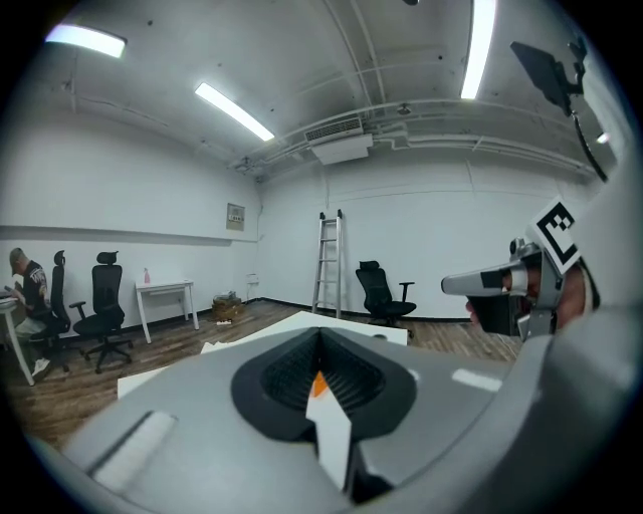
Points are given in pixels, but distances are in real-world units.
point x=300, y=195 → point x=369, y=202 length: 1.3 m.
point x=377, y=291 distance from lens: 1.8 m.
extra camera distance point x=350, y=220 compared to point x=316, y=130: 0.7 m.
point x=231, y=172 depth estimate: 2.4 m.
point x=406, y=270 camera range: 2.0 m.
